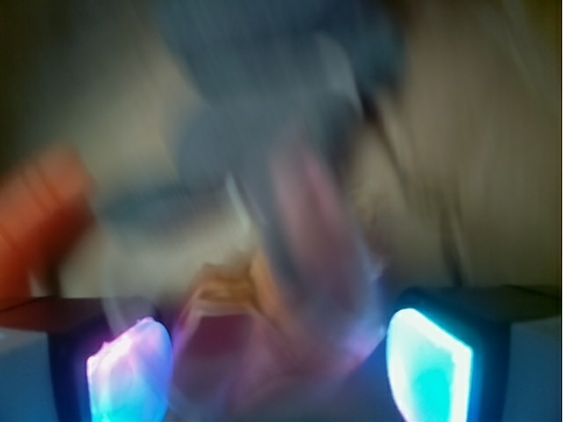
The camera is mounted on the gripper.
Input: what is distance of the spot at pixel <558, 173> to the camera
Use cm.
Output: 7.1
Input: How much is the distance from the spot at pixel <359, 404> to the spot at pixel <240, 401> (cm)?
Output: 3.1
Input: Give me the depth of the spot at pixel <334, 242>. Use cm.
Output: 8.0
